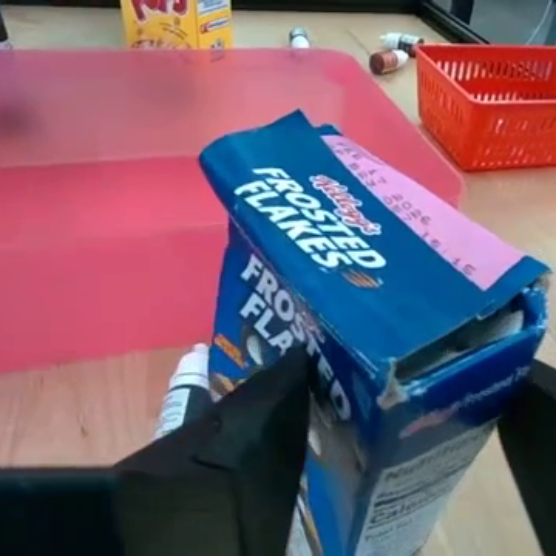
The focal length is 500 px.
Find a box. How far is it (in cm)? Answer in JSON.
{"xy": [167, 23], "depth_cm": 37.1}
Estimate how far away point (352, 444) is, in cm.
8.3
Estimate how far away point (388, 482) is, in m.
0.086
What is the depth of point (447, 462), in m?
0.093
